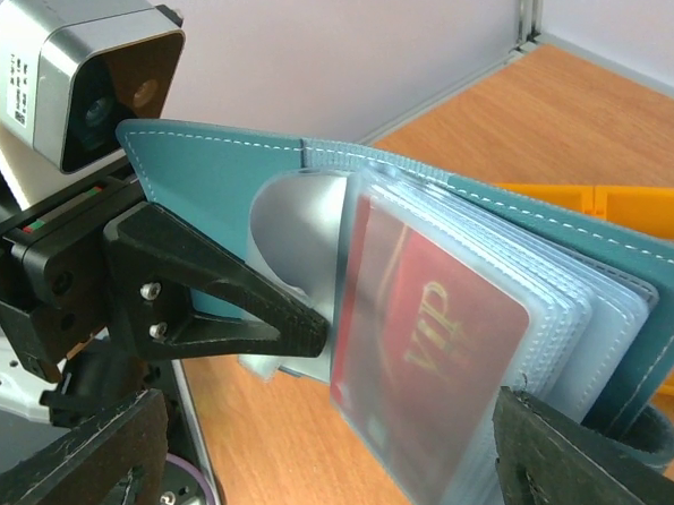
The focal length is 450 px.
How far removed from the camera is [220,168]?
132 millimetres

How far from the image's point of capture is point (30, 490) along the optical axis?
0.184 feet

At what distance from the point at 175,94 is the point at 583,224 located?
0.588m

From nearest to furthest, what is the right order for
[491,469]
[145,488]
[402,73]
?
[145,488] → [491,469] → [402,73]

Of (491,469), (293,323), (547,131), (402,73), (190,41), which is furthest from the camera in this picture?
(402,73)

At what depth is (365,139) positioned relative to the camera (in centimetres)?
73.5

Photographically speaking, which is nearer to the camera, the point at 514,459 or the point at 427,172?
the point at 514,459

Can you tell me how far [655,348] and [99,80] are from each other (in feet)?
0.465

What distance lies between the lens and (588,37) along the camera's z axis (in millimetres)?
681

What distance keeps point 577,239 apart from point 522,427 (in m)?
0.040

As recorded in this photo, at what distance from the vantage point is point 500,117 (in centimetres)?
63.6

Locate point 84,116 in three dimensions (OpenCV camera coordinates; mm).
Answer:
(-67, -36, 116)

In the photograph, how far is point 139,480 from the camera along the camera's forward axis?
3.25 inches

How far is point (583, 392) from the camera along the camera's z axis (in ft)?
0.296

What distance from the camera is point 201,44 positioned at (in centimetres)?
55.4

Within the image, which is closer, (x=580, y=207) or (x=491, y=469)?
(x=491, y=469)

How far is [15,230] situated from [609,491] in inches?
6.22

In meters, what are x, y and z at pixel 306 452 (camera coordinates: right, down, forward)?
(-0.030, 0.197, 0.434)

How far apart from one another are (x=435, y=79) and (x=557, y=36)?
204mm

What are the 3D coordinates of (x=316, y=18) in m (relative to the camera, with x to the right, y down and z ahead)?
(-0.028, -0.315, 0.598)

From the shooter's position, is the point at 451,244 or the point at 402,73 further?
the point at 402,73

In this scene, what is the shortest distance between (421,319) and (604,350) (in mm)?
39

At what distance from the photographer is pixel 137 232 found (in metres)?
0.141
